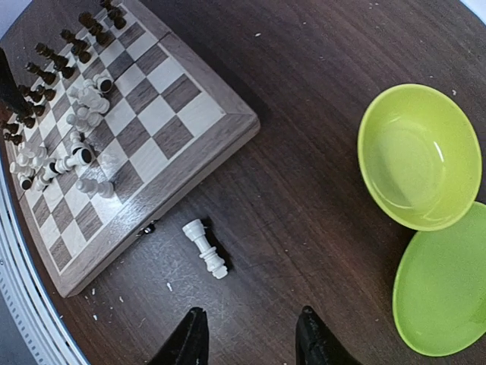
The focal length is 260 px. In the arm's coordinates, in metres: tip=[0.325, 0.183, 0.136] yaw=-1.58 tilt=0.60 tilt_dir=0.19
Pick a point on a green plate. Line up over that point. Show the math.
Green plate: pixel (439, 290)
Spot straight below the gripper: (270, 267)
Offset right in the picture ≈ 0.163 m
Offset up in the picture ≈ -0.037 m
Picture right, in the arm's axes = (cos(yaw), sin(yaw)) = (cos(-1.58), sin(-1.58)) = (-0.009, -1.000)
Picture up, in the arm's axes = (-sin(yaw), cos(yaw)) = (1.000, -0.009)
Move = offset right · picture right + offset up · picture up = 0.163 · (-0.009, -1.000) + (-0.037) · (1.000, -0.009) = (-0.038, -0.163) m
New position = tip + move = (0.325, 0.183) + (-0.038, -0.163) = (0.287, 0.020) m
Length of the move = √((-0.038)² + (-0.163)²) = 0.167 m
Already lined up (within 0.02 m)? 0.167 ≥ 0.02, so no
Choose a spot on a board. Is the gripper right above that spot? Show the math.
Board: pixel (175, 122)
Spot straight below the gripper: (270, 267)
Offset right in the picture ≈ -0.079 m
Offset up in the picture ≈ 0.128 m
Picture right, in the arm's axes = (cos(yaw), sin(yaw)) = (cos(-1.58), sin(-1.58)) = (-0.009, -1.000)
Picture up, in the arm's axes = (-sin(yaw), cos(yaw)) = (1.000, -0.009)
Move = offset right · picture right + offset up · picture up = -0.079 · (-0.009, -1.000) + 0.128 · (1.000, -0.009) = (0.129, 0.078) m
New position = tip + move = (0.325, 0.183) + (0.129, 0.078) = (0.454, 0.261) m
Length of the move = √(0.129² + 0.078²) = 0.151 m
Lined up (within 0.02 m)? 0.151 ≥ 0.02, so no
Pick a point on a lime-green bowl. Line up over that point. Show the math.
Lime-green bowl: pixel (419, 152)
Spot straight below the gripper: (270, 267)
Offset right in the picture ≈ 0.140 m
Offset up in the picture ≈ 0.093 m
Picture right, in the arm's axes = (cos(yaw), sin(yaw)) = (cos(-1.58), sin(-1.58)) = (-0.009, -1.000)
Picture up, in the arm's axes = (-sin(yaw), cos(yaw)) = (1.000, -0.009)
Move = offset right · picture right + offset up · picture up = 0.140 · (-0.009, -1.000) + 0.093 · (1.000, -0.009) = (0.092, -0.141) m
New position = tip + move = (0.325, 0.183) + (0.092, -0.141) = (0.417, 0.042) m
Length of the move = √(0.092² + (-0.141)²) = 0.168 m
Already lined up (within 0.02 m)? 0.168 ≥ 0.02, so no
